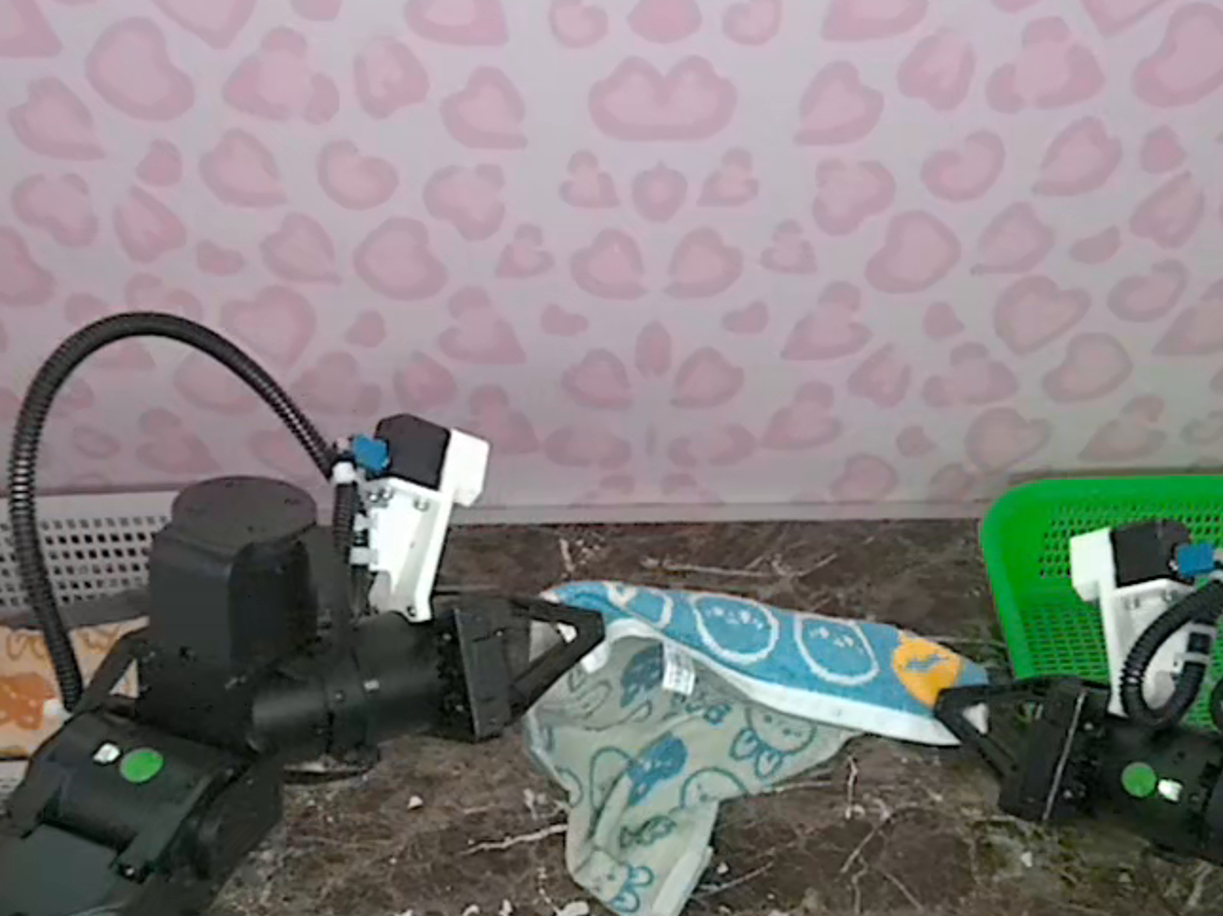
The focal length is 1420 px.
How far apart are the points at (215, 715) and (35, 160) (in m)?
0.626
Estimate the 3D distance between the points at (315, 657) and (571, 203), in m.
0.558
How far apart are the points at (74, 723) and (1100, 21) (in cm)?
81.0
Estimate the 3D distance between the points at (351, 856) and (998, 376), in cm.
64.5
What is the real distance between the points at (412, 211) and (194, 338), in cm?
48.4
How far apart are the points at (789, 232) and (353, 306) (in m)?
0.338
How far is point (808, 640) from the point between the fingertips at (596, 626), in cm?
11.3
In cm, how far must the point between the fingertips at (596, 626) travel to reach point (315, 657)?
15.5
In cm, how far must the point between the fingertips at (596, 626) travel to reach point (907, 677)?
17.3
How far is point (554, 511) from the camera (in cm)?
125.4
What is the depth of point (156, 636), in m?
0.554
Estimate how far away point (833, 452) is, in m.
1.227
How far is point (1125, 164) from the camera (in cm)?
102.2
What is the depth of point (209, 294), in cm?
109.7
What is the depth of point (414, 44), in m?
0.957
